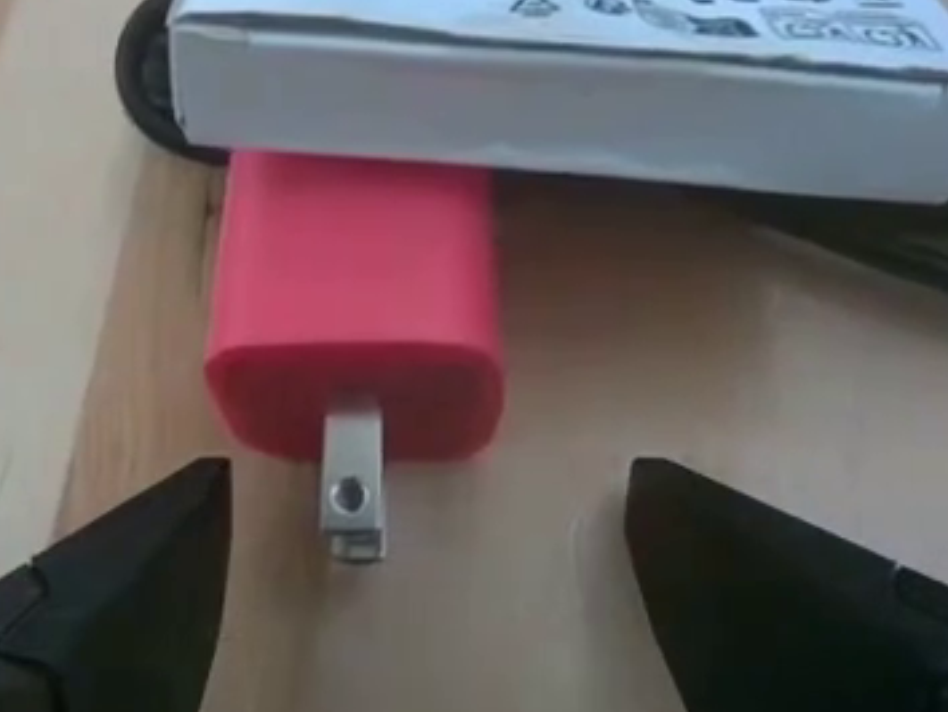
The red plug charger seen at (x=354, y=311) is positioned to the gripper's left.
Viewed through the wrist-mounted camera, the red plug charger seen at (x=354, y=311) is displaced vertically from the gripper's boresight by 2.7cm up.
